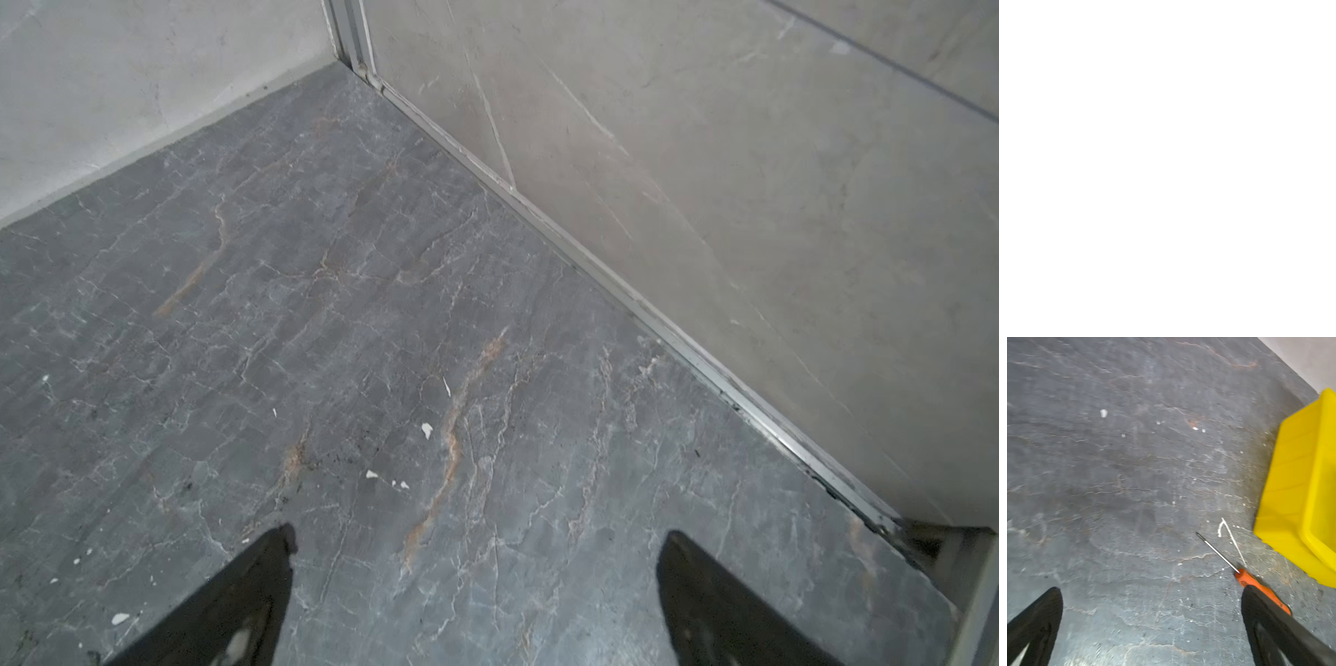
Operator: Measure how far the bin located at <1289, 496> and the thin white bent scrap located at <1231, 536> are from each other. Tell me briefly.
Robot: About 9 centimeters, straight-line.
Operator: Which sits in front relative to the camera, the surface at <1274, 645> or the bin located at <1289, 496>? Tell me briefly.
Robot: Closer: the surface at <1274, 645>
Operator: The thin white bent scrap located at <1231, 536> is how far from the camera? Tell me briefly.
Robot: Around 27 centimeters.
Operator: In the actual world, the surface at <1201, 605> is how far from the surface at <1297, 491>? Tell me briefly.
Robot: It's about 18 centimeters.
